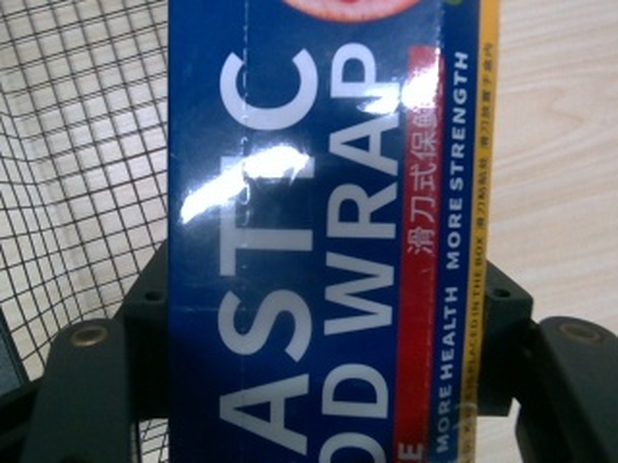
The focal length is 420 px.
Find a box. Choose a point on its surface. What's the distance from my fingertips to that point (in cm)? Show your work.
Where the fingertips would meet: at (304, 259), depth ≈ 11.4 cm
Box: at (333, 91), depth ≈ 6.3 cm
Ahead = object depth − fingertip depth = 6.3 − 11.4 = -5.1 cm
Right of the fingertips ≈ 0.0 cm
Down from the fingertips ≈ -2.8 cm
Straight-line distance = √(ahead² + right² + down²) = √((-5.1)² + 0.0² + (-2.8)²) = 5.8 cm
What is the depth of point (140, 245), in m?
0.24
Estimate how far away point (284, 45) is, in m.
0.06
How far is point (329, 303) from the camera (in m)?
0.07
